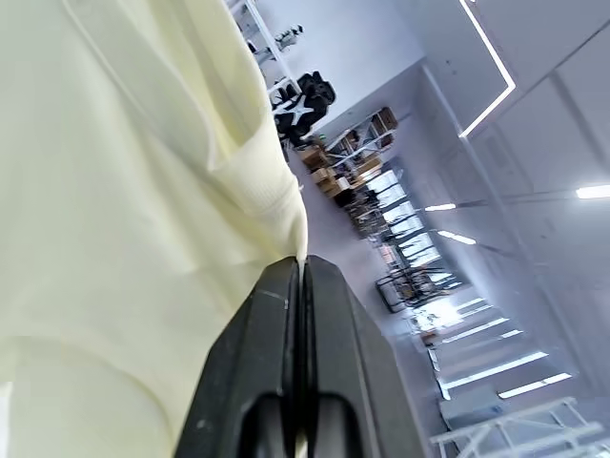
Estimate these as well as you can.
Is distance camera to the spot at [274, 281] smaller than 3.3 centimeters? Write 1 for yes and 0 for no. 0
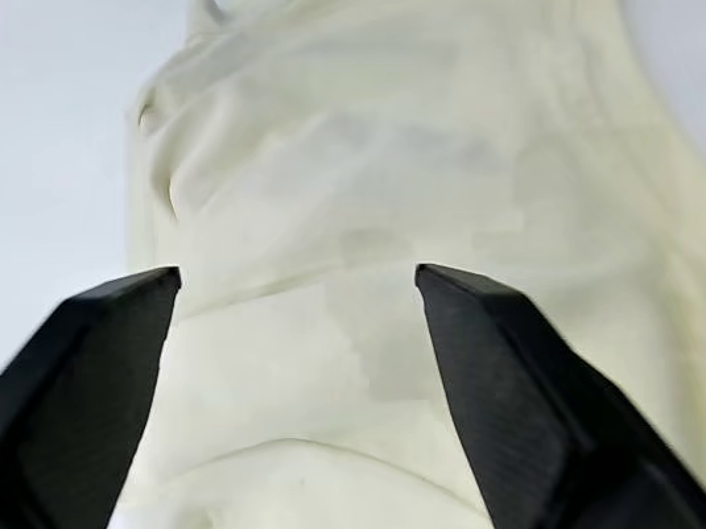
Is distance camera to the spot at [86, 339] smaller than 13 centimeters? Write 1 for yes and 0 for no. 1
